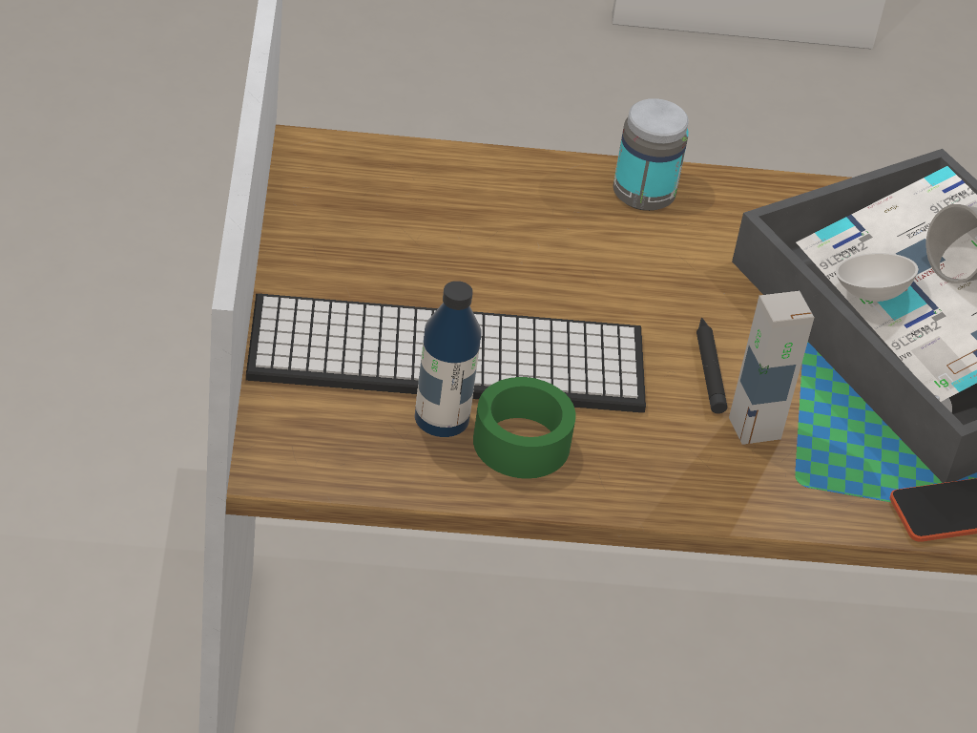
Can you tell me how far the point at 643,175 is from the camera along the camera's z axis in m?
2.728

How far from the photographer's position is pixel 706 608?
3434mm

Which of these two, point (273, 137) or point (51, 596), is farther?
point (51, 596)

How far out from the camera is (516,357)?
2.539m

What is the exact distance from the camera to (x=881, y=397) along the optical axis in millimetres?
2538

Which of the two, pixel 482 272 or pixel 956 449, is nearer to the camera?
pixel 956 449

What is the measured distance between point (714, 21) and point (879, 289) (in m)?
2.016

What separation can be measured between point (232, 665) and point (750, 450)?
0.794 meters

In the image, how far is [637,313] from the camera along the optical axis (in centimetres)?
263.4

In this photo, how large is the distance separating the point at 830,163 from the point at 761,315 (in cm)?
191.4

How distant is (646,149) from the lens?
106.39 inches

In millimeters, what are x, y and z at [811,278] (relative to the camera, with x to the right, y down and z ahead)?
(363, -99, 2595)

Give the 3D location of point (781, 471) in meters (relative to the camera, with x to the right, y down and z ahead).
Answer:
(0.314, 0.113, 2.473)

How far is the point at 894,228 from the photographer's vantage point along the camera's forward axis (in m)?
2.687

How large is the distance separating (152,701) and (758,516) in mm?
1126

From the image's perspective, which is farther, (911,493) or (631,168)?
(631,168)

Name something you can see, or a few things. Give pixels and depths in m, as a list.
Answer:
- marker (711, 367): 2.554 m

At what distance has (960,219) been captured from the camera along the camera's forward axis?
8.673ft
